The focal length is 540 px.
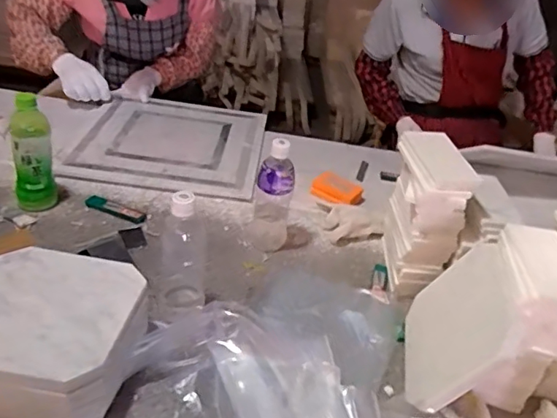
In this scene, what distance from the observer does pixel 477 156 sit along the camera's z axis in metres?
1.202

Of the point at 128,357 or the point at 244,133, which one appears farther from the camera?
the point at 244,133

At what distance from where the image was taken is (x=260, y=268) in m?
0.934

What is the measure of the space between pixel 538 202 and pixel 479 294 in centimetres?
60.8

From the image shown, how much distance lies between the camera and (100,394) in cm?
64.1

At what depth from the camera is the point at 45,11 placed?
1.437m

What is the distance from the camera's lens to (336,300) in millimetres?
888

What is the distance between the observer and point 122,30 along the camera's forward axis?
1.457 metres

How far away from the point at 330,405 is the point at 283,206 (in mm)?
362

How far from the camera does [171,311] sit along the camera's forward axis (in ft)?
2.637

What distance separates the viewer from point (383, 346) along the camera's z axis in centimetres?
80.8

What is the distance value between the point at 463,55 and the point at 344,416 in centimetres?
104.6

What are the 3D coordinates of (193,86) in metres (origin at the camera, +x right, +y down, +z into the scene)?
(-0.259, -0.377, 1.641)

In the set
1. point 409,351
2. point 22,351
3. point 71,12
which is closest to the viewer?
point 22,351

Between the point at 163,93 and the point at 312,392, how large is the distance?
1.066 metres

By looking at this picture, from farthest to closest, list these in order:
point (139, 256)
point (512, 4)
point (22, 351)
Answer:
1. point (512, 4)
2. point (139, 256)
3. point (22, 351)

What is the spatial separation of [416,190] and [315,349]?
0.933ft

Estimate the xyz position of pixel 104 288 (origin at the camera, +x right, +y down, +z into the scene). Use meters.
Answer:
(-0.225, 0.102, 0.723)

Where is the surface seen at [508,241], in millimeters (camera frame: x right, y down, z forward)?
(332, 47, 762)

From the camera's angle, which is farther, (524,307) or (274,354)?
(274,354)

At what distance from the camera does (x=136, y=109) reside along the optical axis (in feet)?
4.342

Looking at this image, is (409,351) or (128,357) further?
(409,351)

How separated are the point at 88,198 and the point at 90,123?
1.161ft
